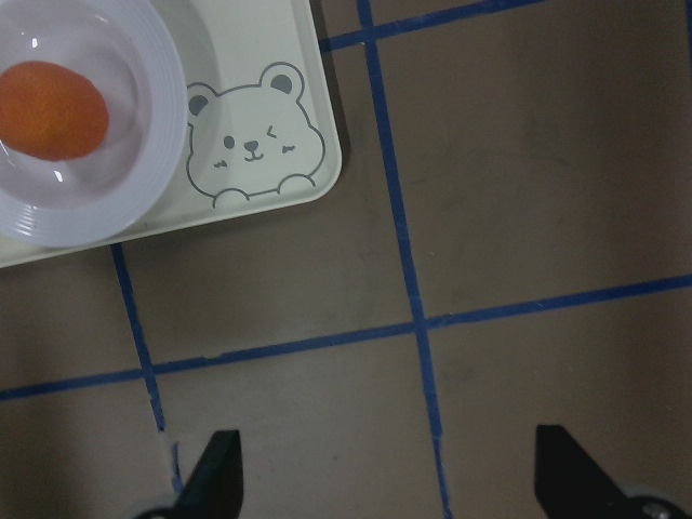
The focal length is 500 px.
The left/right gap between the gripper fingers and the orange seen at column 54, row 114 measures 21.8 centimeters to the left.
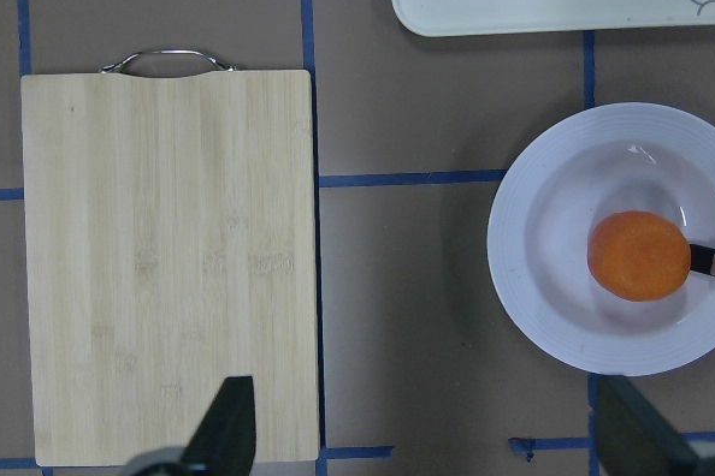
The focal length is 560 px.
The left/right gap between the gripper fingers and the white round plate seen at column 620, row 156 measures 19.0 centimeters to the right.
